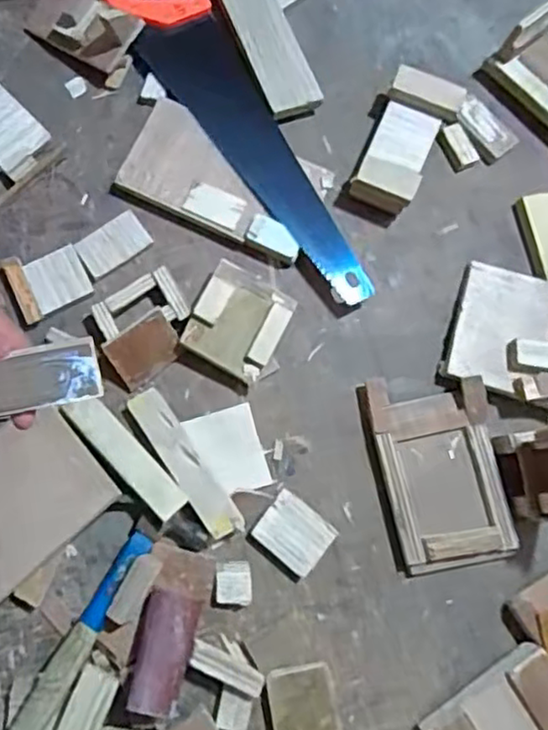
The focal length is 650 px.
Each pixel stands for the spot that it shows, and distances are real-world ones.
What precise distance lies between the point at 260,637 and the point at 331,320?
12.70 inches

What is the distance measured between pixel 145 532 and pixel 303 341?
25.5 centimetres

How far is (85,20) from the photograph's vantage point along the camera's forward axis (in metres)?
0.690

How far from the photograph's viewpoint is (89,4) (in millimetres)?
682

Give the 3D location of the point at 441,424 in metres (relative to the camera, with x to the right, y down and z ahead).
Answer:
(0.163, 0.056, 0.710)

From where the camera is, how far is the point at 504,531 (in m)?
0.702

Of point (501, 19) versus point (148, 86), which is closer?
point (148, 86)

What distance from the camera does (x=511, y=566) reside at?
2.335 ft

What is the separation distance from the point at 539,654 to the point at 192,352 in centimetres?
42.0

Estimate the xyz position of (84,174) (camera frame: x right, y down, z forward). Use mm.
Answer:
(-220, -223, 714)

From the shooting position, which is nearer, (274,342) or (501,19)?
(274,342)

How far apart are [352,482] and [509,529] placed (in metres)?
0.151

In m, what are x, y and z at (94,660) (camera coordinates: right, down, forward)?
(-0.171, 0.274, 0.626)

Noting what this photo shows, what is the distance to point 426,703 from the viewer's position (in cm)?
68.9

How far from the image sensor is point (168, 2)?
0.730 meters

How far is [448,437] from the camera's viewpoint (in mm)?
712

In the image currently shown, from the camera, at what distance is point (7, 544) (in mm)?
593

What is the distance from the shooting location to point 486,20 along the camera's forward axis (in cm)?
80.5

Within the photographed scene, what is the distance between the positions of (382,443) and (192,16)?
1.771 feet

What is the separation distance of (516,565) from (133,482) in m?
0.381

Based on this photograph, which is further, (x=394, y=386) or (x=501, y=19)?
(x=501, y=19)
